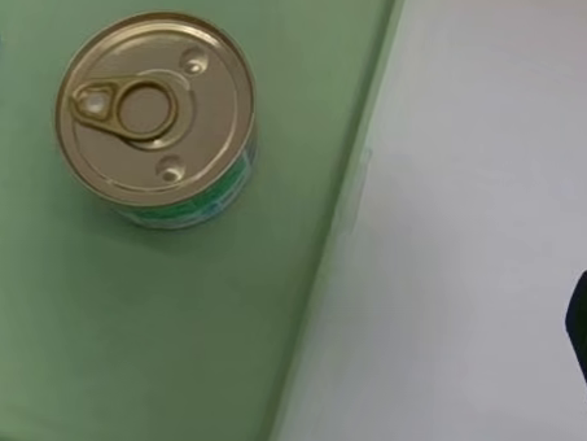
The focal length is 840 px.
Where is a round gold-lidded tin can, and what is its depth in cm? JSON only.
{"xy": [157, 118], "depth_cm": 27.2}
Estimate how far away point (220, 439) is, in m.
0.289
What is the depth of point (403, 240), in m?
0.287
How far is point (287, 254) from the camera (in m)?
0.293
